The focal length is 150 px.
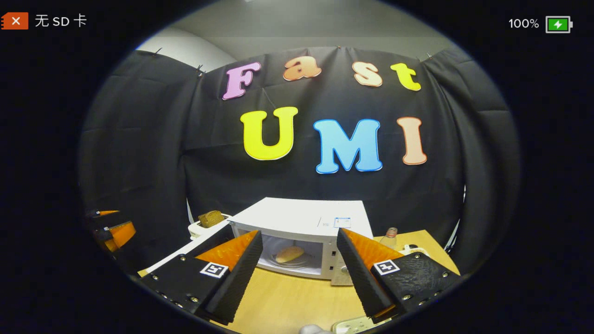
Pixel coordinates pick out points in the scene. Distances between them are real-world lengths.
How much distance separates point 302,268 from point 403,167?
68.6 centimetres

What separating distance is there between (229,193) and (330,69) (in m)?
1.029

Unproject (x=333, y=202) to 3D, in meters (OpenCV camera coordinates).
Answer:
(0.133, 0.136, 0.519)

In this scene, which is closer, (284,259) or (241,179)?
(284,259)

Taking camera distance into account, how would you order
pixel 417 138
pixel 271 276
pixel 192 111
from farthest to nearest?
pixel 192 111 > pixel 417 138 > pixel 271 276

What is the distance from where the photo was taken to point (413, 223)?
0.601 m

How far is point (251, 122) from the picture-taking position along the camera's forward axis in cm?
77.3

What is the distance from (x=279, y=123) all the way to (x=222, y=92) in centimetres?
52.2

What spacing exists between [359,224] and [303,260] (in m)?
0.253

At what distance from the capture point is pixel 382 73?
599 mm

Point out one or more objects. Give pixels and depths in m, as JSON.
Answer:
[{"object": "microwave", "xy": [302, 217], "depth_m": 0.404}]

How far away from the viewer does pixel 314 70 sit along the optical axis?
68.5 centimetres

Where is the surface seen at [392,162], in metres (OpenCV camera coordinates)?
(0.475, -0.045, 0.636)

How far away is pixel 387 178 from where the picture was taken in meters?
0.646

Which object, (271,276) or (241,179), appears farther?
(241,179)

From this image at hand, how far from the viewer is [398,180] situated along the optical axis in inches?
24.79

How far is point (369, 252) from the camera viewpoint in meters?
0.090

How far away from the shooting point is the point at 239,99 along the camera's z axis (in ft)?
2.578
